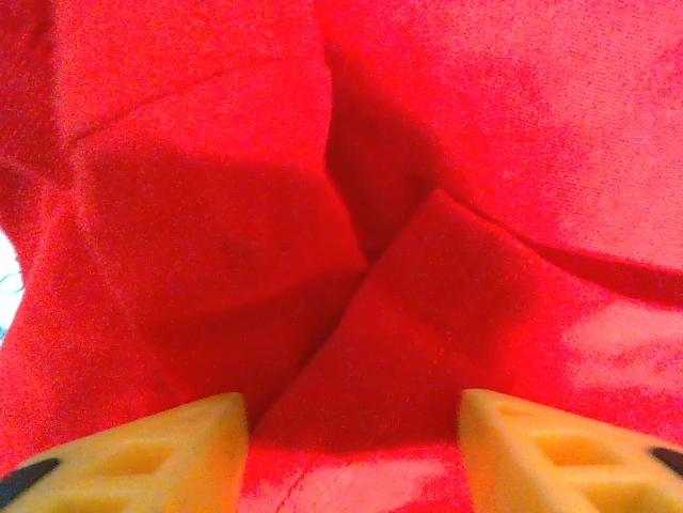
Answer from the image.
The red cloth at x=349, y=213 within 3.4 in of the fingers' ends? Yes.
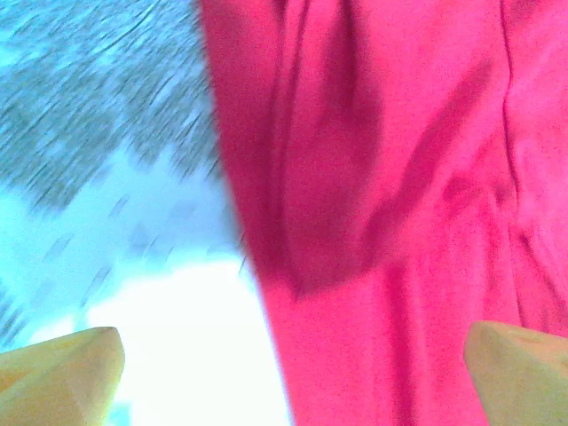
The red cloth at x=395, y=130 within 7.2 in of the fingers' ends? Yes.
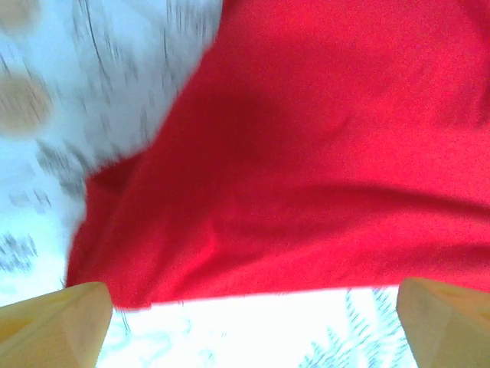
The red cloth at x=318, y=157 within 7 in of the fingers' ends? Yes.
